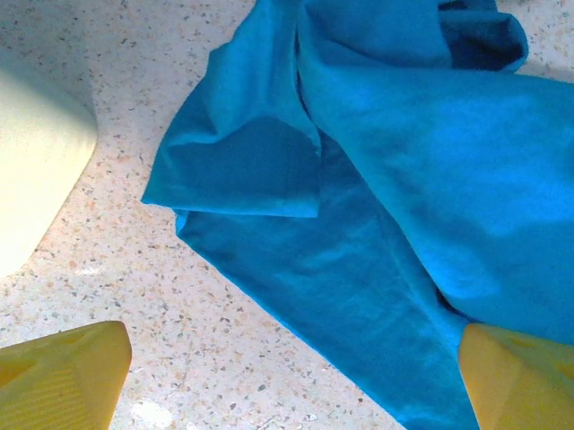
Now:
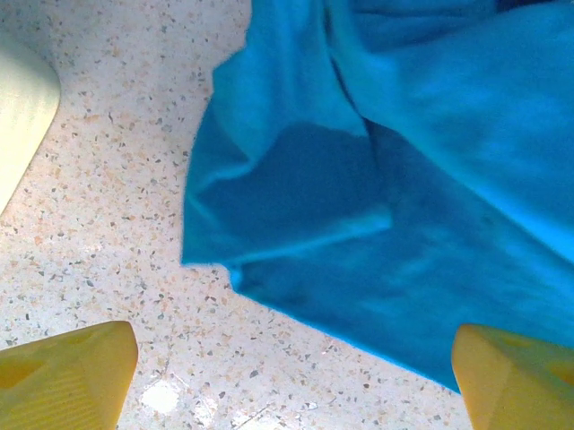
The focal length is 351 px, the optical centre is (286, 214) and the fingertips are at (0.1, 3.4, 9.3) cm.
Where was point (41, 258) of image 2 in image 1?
[75, 280]
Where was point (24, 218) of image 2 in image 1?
[61, 244]
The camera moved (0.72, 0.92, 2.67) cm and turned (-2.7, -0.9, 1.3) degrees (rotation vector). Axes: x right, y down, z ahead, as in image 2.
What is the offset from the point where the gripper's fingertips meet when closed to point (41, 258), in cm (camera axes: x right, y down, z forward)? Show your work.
In image 1: (75, 280)
Lens distortion: small
Without the rotation = (75, 280) rotated by (2.7, 0.9, -1.3) degrees = (85, 267)
Disparity in x = 85 − 41 = 44 px
Pixels from centre = 85 − 286 = -201 px
Depth = (focal length × move right − pixels from centre × move ahead) / disparity = (351 × 0.72 − (-201) × 2.67) / 44 = (252.72 − (-536.67)) / 44 = 789.39 / 44 = 17.9 cm
Right of the camera ≈ -12.7 cm
Down from the camera ≈ 2.3 cm
From the fingertips = (right, down, depth) − fingertips = (-12.7, 2.3, 17.9) − (0.1, 3.4, 9.3) = (-12.8, -1.1, 8.6) cm
Between the fingers? no
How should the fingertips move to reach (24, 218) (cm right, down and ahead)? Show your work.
In image 1: (61, 244)
Lens distortion: small
Without the rotation = (61, 244) rotated by (2.7, 0.9, -1.3) degrees = (70, 232)
Disparity in x = 70 − 24 = 46 px
Pixels from centre = 70 − 286 = -216 px
Depth = (focal length × move right − pixels from centre × move ahead) / disparity = (351 × 0.72 − (-216) × 2.67) / 46 = (252.72 − (-576.72)) / 46 = 829.44 / 46 = 18.0 cm
Right of the camera ≈ -13.7 cm
Down from the camera ≈ 0.2 cm
From the fingertips = (right, down, depth) − fingertips = (-13.7, 0.2, 18.0) − (0.1, 3.4, 9.3) = (-13.8, -3.2, 8.7) cm
Between the fingers? no
